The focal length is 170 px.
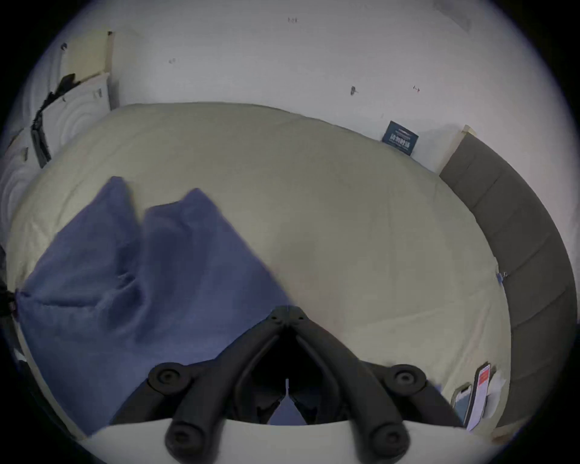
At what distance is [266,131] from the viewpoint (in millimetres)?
365

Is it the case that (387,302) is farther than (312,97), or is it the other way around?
(312,97)

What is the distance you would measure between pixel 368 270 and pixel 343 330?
77 millimetres

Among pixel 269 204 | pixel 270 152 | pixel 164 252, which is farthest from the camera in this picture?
pixel 270 152

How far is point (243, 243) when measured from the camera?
0.558ft

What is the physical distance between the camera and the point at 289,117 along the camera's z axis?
500mm

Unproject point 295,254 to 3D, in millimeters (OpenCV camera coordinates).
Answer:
(6, 23, 176)

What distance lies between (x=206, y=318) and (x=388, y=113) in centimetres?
90.6

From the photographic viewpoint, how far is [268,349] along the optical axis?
68 millimetres

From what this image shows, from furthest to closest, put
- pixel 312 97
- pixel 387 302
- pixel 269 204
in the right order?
pixel 312 97
pixel 269 204
pixel 387 302

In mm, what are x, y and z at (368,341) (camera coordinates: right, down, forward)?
(75, 105, 133)

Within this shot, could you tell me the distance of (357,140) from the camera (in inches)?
19.47

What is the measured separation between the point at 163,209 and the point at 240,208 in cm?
9.6

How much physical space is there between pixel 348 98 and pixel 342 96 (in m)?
0.027

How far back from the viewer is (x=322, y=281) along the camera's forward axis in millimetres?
163

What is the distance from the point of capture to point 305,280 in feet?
0.528

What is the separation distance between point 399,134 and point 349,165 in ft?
1.875

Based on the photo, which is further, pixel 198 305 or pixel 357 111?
pixel 357 111

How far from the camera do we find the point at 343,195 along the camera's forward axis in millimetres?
260

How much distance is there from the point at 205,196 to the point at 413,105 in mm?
891

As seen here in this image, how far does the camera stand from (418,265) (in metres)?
0.204

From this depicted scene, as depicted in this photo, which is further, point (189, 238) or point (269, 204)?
point (269, 204)

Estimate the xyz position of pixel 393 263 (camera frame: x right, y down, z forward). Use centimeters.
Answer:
(13.5, 4.1, 19.7)
